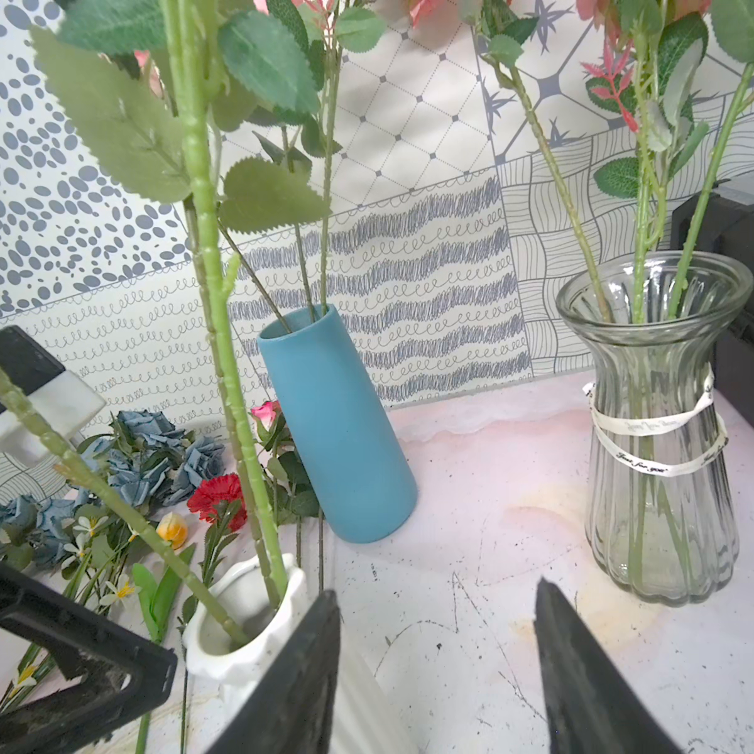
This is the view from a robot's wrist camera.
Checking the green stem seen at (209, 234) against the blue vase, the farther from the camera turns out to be the blue vase.
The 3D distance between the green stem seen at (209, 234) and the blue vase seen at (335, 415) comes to 24.1 centimetres.
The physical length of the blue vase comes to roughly 22.1 centimetres.
